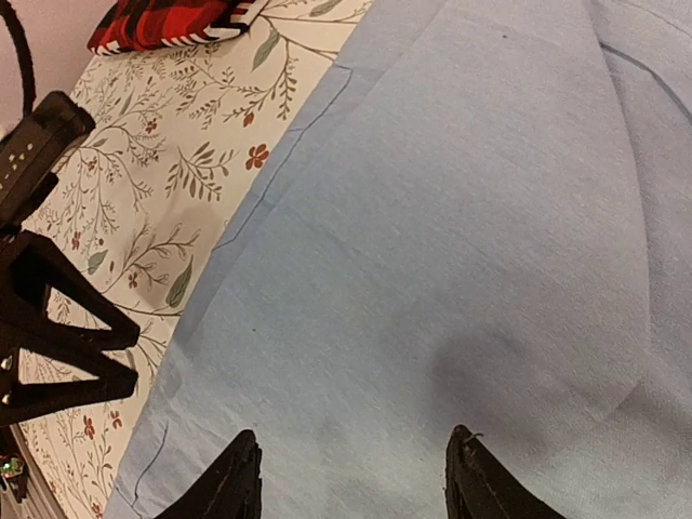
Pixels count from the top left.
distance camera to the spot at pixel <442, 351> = 140mm
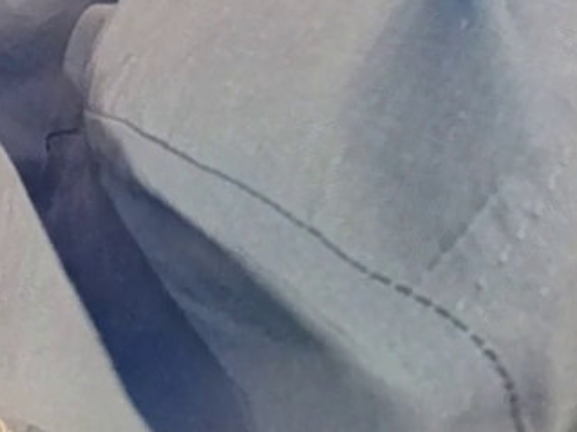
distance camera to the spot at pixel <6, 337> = 118mm
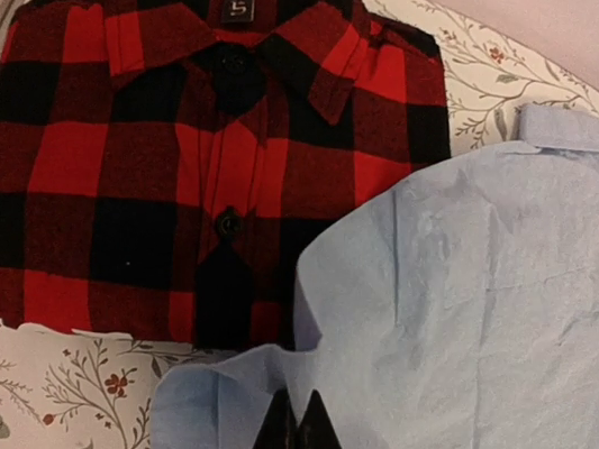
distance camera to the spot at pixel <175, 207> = 159mm
